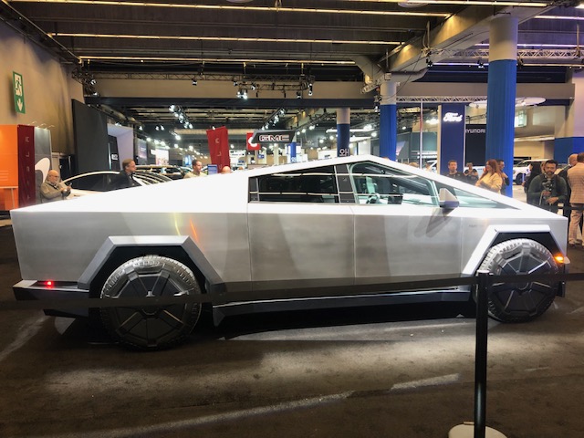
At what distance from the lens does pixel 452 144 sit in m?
21.3

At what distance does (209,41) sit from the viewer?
1556cm

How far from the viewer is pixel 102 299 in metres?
2.30

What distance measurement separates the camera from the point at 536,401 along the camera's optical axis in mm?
2777

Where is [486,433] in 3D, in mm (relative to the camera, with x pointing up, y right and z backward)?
(-1140, 1033, -2387)

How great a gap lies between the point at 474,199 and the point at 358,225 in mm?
1122

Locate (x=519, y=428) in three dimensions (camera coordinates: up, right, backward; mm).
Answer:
(-1165, 1267, -2504)

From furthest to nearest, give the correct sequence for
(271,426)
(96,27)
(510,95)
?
(96,27), (510,95), (271,426)

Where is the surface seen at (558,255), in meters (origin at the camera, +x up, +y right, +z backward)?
(-0.32, 2.38, -4.02)

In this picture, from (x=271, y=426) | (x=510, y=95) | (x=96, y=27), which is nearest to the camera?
(x=271, y=426)

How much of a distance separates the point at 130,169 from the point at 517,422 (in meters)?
7.93

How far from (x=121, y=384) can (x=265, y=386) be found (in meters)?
0.97

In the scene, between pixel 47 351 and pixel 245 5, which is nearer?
pixel 47 351

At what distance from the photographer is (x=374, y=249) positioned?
3678mm

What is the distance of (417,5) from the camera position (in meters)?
10.6

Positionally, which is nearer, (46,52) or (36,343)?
(36,343)

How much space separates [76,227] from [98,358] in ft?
3.33

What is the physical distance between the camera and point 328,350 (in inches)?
139

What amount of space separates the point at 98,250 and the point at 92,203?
1.19 feet

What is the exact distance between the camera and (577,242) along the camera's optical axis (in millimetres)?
7992

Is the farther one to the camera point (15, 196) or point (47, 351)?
point (15, 196)

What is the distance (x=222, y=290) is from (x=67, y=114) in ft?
56.4

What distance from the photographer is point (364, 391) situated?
2.93 m
